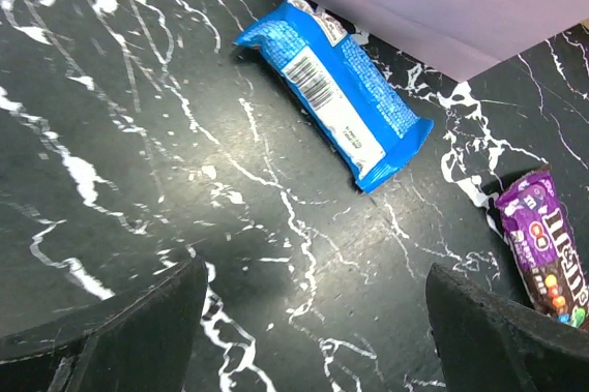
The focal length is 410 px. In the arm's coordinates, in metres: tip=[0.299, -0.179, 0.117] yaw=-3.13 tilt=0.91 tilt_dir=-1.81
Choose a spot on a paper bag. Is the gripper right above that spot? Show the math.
Paper bag: at (463, 20)
Going straight down, the gripper lands at: (265, 250)
Gap right in the picture: about 0.095 m
Gap up in the picture: about 0.125 m
Picture right, in the arm's axes = (cos(yaw), sin(yaw)) = (cos(-3.13), sin(-3.13)) = (-1.000, -0.012)
Picture up, in the arm's axes = (-sin(yaw), cos(yaw)) = (0.012, -1.000)
Move = gap right * picture right + gap up * picture up = 0.095 * (-1.000, -0.012) + 0.125 * (0.012, -1.000) = (-0.093, -0.126) m
Goal = tip + move = (0.299, -0.179) + (-0.093, -0.126) = (0.206, -0.305) m
Length of the move = sqrt((-0.093)^2 + (-0.126)^2) = 0.157 m
Lined up (within 0.02 m)? 0.157 >= 0.02, so no
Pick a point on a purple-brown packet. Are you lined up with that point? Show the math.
Purple-brown packet: at (534, 221)
Going straight down, the gripper lands at: (265, 250)
Gap right in the picture: about 0.181 m
Gap up in the picture: about 0.017 m
Picture right, in the arm's axes = (cos(yaw), sin(yaw)) = (cos(-3.13), sin(-3.13)) = (-1.000, -0.012)
Picture up, in the arm's axes = (-sin(yaw), cos(yaw)) = (0.012, -1.000)
Move = gap right * picture right + gap up * picture up = 0.181 * (-1.000, -0.012) + 0.017 * (0.012, -1.000) = (-0.181, -0.019) m
Goal = tip + move = (0.299, -0.179) + (-0.181, -0.019) = (0.118, -0.198) m
Length of the move = sqrt((-0.181)^2 + (-0.019)^2) = 0.182 m
Lined up (within 0.02 m)? 0.182 >= 0.02, so no
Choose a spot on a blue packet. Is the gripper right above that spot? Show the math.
Blue packet: at (378, 133)
Going straight down, the gripper lands at: (265, 250)
Gap right in the picture: about 0.066 m
Gap up in the picture: about 0.071 m
Picture right, in the arm's axes = (cos(yaw), sin(yaw)) = (cos(-3.13), sin(-3.13)) = (-1.000, -0.012)
Picture up, in the arm's axes = (-sin(yaw), cos(yaw)) = (0.012, -1.000)
Move = gap right * picture right + gap up * picture up = 0.066 * (-1.000, -0.012) + 0.071 * (0.012, -1.000) = (-0.065, -0.072) m
Goal = tip + move = (0.299, -0.179) + (-0.065, -0.072) = (0.234, -0.251) m
Length of the move = sqrt((-0.065)^2 + (-0.072)^2) = 0.097 m
Lined up (within 0.02 m)? 0.097 >= 0.02, so no
